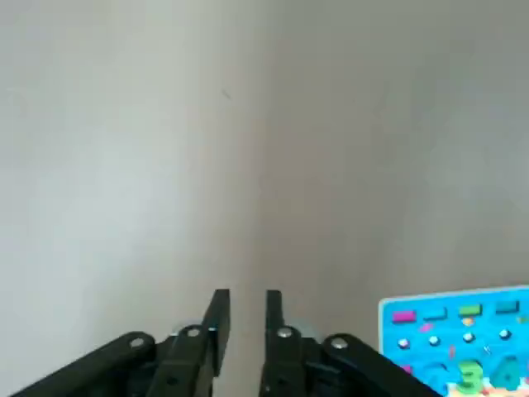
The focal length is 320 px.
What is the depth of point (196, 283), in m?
0.325
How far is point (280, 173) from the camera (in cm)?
30.3
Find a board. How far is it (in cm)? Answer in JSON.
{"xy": [461, 341], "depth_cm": 33.6}
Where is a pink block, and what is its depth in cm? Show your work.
Position in the image: (408, 316)
Edge pixels: (392, 317), (415, 316)
Span in pixels = √((415 - 392)² + (317 - 316)²) = 23 px
Physical span ≈ 2.4 cm
Distance = focal length × physical span / span in pixels = 320 × 2.4 / 23 = 33.4 cm
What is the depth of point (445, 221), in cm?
31.3
